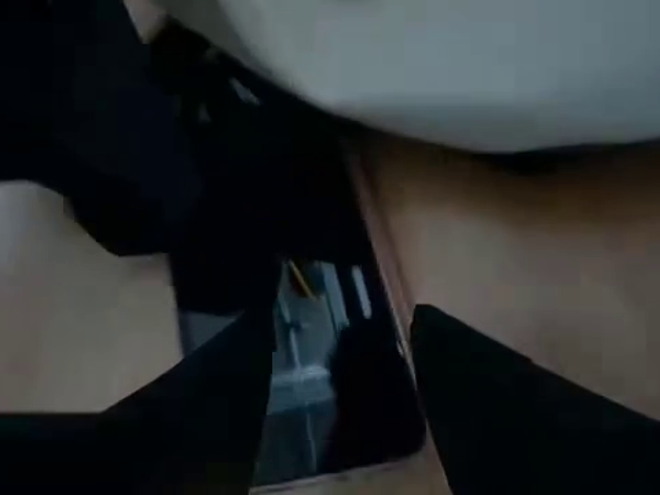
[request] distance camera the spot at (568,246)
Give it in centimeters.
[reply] I'd say 12.1 cm.
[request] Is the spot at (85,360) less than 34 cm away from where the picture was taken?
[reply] Yes.
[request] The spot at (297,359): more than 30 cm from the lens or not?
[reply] No.
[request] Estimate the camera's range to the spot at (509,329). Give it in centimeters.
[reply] It's 12.1 cm away.
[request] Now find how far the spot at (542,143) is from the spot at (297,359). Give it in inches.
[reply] Roughly 3.7 in in a straight line.
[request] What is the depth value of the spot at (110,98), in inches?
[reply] Depth: 4.7 in.
